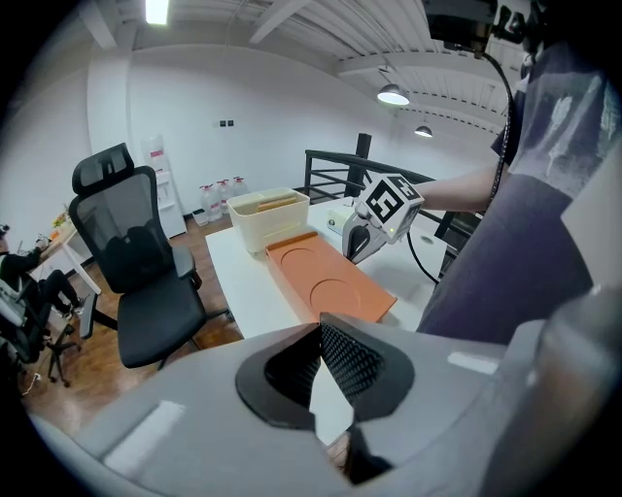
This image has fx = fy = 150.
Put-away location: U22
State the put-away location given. The put-away location is U22.
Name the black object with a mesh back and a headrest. It is an office chair.
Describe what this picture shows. A fisheye view past a gripper's black fingers shows a white table with an orange tray and a cream bin, a person holding another gripper with a marker cube, and an office chair in a white-walled room.
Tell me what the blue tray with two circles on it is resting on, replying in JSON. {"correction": "the tray with two circles is orange, not blue", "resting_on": "a white table"}
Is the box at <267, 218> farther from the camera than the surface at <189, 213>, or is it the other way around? the surface at <189, 213>
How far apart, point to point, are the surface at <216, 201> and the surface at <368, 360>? 221.5cm
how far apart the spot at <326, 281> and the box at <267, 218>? 20.3cm
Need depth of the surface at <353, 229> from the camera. 30.6cm
